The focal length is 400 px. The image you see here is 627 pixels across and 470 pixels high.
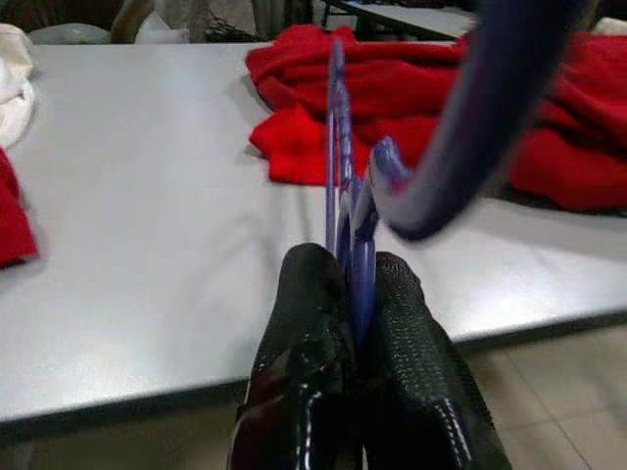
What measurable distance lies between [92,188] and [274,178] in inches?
5.01

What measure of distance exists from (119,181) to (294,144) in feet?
0.435

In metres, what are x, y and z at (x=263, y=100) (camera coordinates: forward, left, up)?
(0.443, 0.057, 0.151)

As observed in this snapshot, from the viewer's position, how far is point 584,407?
0.913 meters

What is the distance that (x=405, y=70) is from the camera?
291 millimetres

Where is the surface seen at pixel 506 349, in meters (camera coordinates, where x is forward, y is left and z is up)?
(0.187, -0.093, -0.056)

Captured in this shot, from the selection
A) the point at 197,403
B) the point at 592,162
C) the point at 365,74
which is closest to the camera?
the point at 197,403

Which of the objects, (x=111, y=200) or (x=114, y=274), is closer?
(x=114, y=274)

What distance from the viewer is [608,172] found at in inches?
9.66

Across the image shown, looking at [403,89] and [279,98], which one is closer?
[403,89]

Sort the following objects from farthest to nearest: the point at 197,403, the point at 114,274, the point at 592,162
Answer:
1. the point at 592,162
2. the point at 114,274
3. the point at 197,403

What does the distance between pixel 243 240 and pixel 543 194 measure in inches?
8.11

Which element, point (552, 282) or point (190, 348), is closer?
point (190, 348)

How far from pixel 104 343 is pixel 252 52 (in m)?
0.397

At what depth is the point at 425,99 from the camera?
11.24 inches

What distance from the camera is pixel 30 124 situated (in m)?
0.364

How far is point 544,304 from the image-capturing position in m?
0.198

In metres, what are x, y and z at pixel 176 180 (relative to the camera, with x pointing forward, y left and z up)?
(0.285, 0.100, 0.038)

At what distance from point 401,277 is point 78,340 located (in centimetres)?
15.6

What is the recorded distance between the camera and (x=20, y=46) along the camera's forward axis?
474 millimetres

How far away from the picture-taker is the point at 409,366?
58 mm

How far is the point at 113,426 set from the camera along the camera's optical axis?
15.3cm
